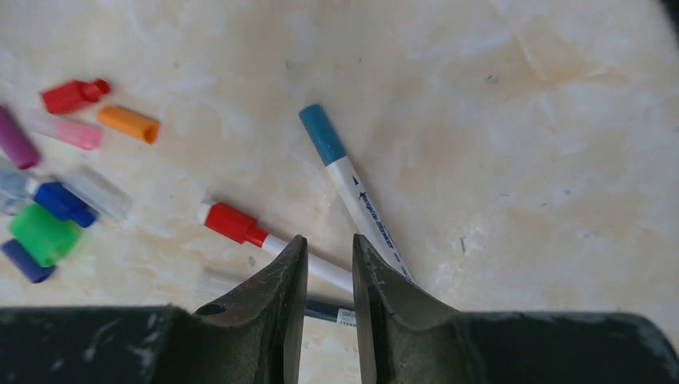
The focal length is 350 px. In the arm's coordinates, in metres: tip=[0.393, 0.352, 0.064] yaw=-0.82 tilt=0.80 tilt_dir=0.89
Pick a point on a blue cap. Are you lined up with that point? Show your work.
Blue cap: at (321, 132)
Where the gripper would land if lowered straight down: (341, 227)
Gap right in the picture ≈ -0.010 m
Gap up in the picture ≈ 0.050 m
Picture right, in the arm's axes = (cos(yaw), sin(yaw)) = (cos(-0.82), sin(-0.82)) = (0.682, -0.731)
Picture up, in the arm's axes = (-sin(yaw), cos(yaw)) = (0.731, 0.682)
Move = gap right · picture right + gap up · picture up = -0.010 · (0.682, -0.731) + 0.050 · (0.731, 0.682) = (0.030, 0.041) m
Target = tip + move = (0.393, 0.352) + (0.030, 0.041) = (0.423, 0.393) m
Distance to move = √(0.030² + 0.041²) = 0.051 m
Lined up (within 0.02 m)? 0.051 ≥ 0.02, so no
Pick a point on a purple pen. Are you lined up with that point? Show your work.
Purple pen: at (20, 150)
Where the gripper would land if lowered straight down: (341, 227)
Gap right in the picture ≈ -0.188 m
Gap up in the picture ≈ 0.042 m
Picture right, in the arm's axes = (cos(yaw), sin(yaw)) = (cos(-0.82), sin(-0.82)) = (0.682, -0.731)
Picture up, in the arm's axes = (-sin(yaw), cos(yaw)) = (0.731, 0.682)
Move = gap right · picture right + gap up · picture up = -0.188 · (0.682, -0.731) + 0.042 · (0.731, 0.682) = (-0.098, 0.166) m
Target = tip + move = (0.393, 0.352) + (-0.098, 0.166) = (0.295, 0.518) m
Distance to move = √((-0.098)² + 0.166²) = 0.193 m
Lined up (within 0.02 m)? 0.193 ≥ 0.02, so no
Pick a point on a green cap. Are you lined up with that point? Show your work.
Green cap: at (48, 236)
Where the gripper would land if lowered straight down: (341, 227)
Gap right in the picture ≈ -0.172 m
Gap up in the picture ≈ -0.008 m
Picture right, in the arm's axes = (cos(yaw), sin(yaw)) = (cos(-0.82), sin(-0.82)) = (0.682, -0.731)
Picture up, in the arm's axes = (-sin(yaw), cos(yaw)) = (0.731, 0.682)
Move = gap right · picture right + gap up · picture up = -0.172 · (0.682, -0.731) + (-0.008) · (0.731, 0.682) = (-0.123, 0.120) m
Target = tip + move = (0.393, 0.352) + (-0.123, 0.120) = (0.270, 0.472) m
Distance to move = √((-0.123)² + 0.120²) = 0.172 m
Lined up (within 0.02 m)? 0.172 ≥ 0.02, so no
